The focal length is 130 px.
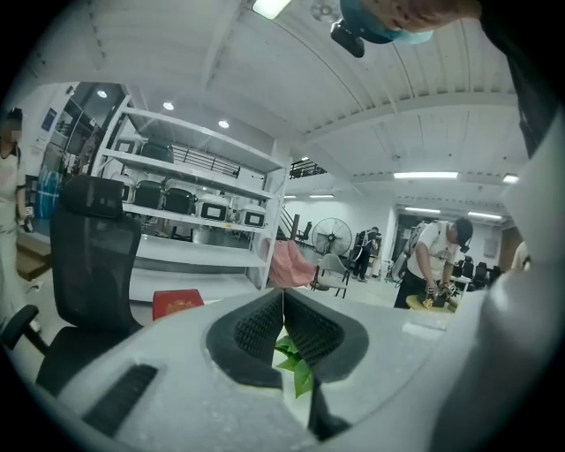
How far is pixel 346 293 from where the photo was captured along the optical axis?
8.028 ft

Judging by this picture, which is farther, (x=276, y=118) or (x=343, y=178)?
(x=343, y=178)

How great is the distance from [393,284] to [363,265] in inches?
50.82

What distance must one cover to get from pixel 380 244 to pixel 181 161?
27.842 feet

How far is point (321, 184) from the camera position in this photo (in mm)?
4862

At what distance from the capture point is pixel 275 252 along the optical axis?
2.054m

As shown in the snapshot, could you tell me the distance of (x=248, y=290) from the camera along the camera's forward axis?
5.681ft

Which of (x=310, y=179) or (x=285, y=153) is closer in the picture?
(x=285, y=153)

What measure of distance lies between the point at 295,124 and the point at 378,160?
197.0 centimetres

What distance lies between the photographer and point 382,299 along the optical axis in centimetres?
227.0

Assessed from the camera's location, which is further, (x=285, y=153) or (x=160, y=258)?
(x=285, y=153)

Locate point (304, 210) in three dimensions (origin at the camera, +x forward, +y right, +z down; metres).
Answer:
(6.021, 0.959, -0.578)

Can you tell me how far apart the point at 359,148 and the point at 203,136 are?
275.2cm

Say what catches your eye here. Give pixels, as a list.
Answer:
- leaf [292, 357]

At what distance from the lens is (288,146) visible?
224.0 cm

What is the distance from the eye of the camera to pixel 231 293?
5.083 ft

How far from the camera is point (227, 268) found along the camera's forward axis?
1991 mm

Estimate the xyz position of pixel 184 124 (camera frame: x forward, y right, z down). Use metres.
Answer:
(0.891, -0.902, -0.905)
